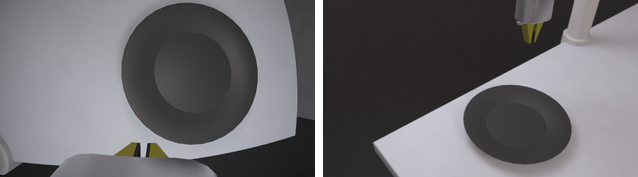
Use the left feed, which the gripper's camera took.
Ignoring sideways offset, the plate is ahead of the fingertips along the gripper's pointing direction by 159 mm.
For a straight-on approach to the plate, shift the end effector 61 mm right and 51 mm up.
